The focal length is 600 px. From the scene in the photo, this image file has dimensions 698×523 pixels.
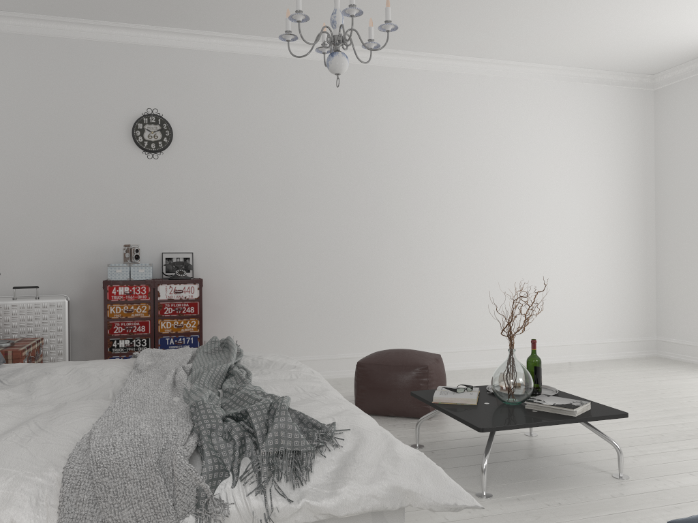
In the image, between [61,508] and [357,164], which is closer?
[61,508]

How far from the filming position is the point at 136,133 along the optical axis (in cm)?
500

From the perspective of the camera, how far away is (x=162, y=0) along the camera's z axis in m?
4.51

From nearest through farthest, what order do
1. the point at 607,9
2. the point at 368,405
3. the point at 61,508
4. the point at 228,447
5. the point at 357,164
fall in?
1. the point at 61,508
2. the point at 228,447
3. the point at 368,405
4. the point at 607,9
5. the point at 357,164

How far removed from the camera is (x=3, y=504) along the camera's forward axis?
1588mm

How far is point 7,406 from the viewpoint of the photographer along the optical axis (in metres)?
2.26

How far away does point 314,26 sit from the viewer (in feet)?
16.5

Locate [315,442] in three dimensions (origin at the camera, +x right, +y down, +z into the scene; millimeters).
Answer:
(-102, 551, 1832)

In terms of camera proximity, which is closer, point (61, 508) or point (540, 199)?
point (61, 508)

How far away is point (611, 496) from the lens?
2712 millimetres

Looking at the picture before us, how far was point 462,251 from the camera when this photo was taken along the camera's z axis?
5904 millimetres

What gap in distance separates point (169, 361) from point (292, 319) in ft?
8.09

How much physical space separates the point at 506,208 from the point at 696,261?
1989 millimetres

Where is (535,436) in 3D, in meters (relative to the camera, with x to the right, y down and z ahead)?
(1.12, 1.05, 3.63)

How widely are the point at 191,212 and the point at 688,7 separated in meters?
4.32

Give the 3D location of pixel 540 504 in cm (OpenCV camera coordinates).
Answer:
(83, 106, 263)

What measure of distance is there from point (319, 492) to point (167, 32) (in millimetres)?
4406

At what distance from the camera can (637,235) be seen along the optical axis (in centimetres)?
651

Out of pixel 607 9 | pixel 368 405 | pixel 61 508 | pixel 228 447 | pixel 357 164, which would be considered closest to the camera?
pixel 61 508

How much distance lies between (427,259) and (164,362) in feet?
10.9

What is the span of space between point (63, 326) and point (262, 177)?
2.01 m

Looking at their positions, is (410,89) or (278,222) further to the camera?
(410,89)

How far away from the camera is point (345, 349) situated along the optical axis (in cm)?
555
